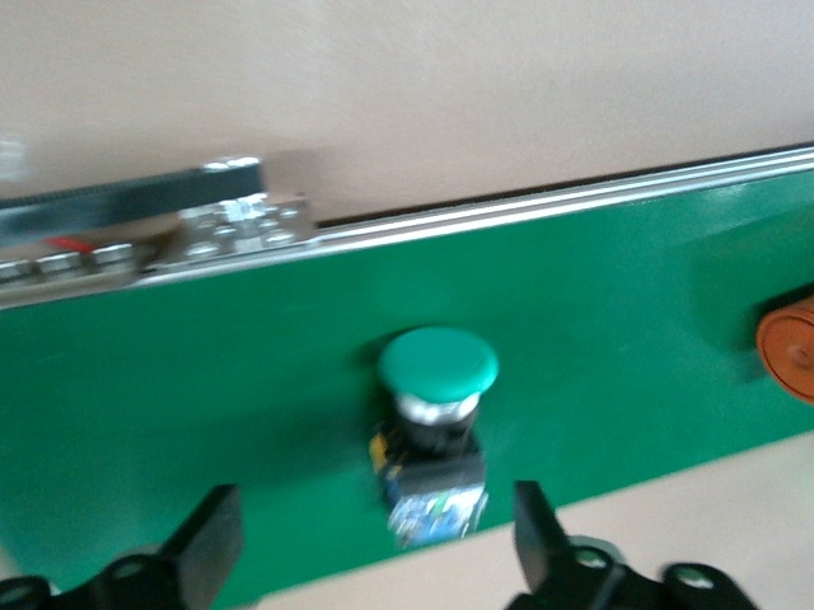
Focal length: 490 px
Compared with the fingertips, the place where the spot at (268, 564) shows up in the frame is lower.
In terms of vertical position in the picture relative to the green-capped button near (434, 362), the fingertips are further down.
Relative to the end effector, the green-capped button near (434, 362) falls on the right.
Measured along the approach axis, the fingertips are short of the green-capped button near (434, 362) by 1 centimeter.
